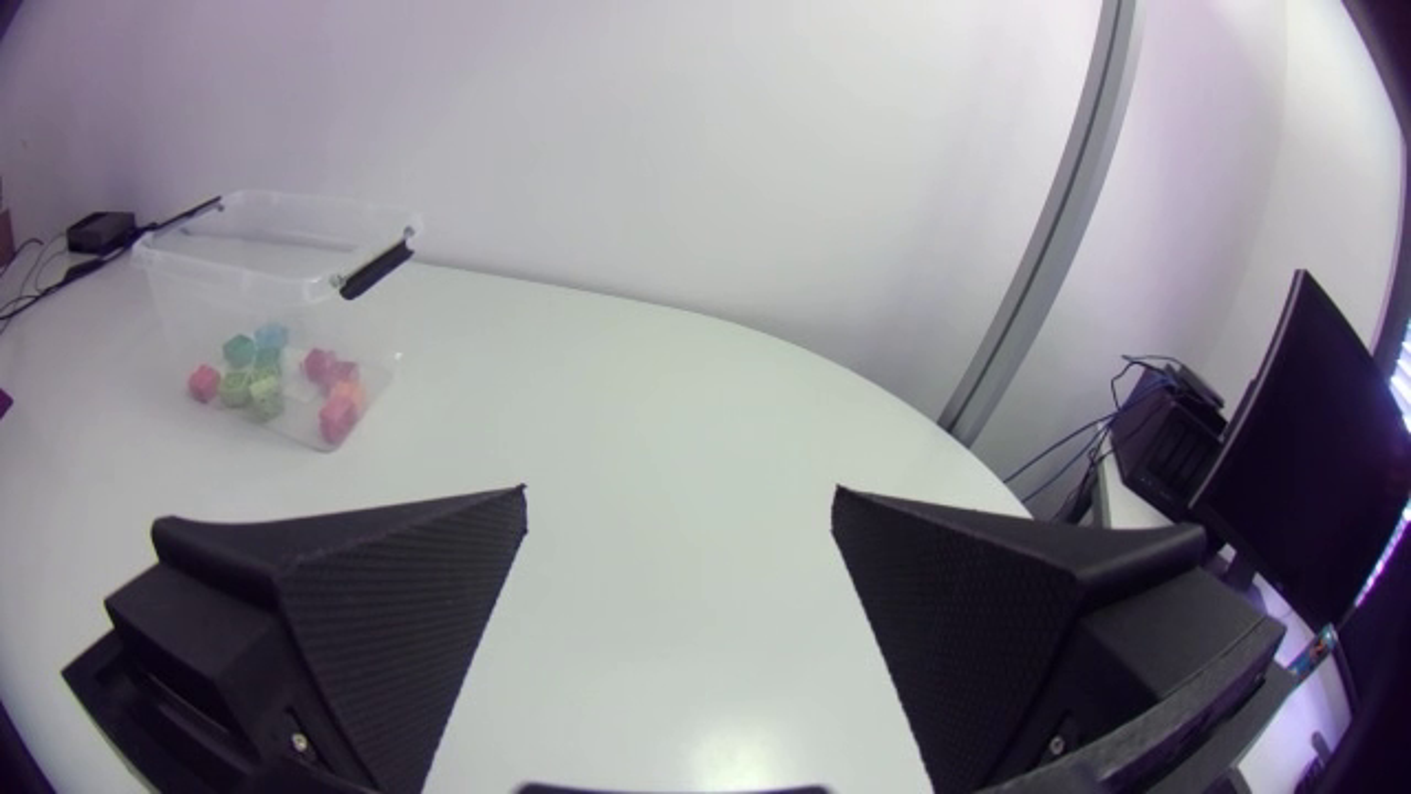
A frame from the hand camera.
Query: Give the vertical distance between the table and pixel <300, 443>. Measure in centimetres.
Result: It's 0.0 cm up.
